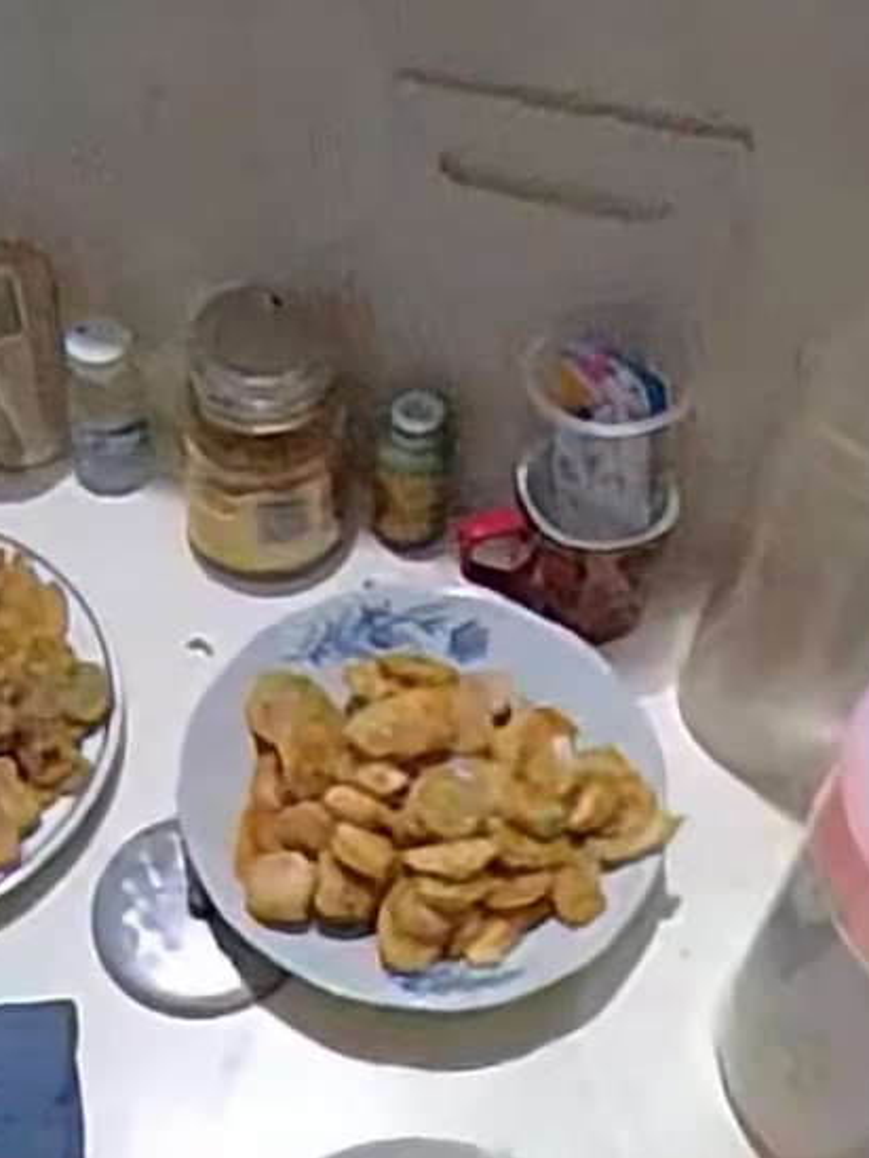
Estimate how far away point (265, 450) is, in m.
0.71
